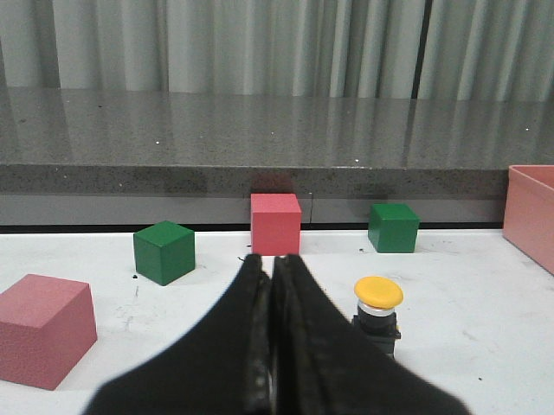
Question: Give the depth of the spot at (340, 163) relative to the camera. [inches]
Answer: 23.1 in.

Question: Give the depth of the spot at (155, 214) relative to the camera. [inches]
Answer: 23.0 in.

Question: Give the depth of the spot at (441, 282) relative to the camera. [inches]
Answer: 19.3 in.

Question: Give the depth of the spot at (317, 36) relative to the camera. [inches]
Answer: 44.4 in.

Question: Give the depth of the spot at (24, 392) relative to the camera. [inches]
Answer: 12.9 in.

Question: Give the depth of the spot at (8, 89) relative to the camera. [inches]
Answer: 41.1 in.

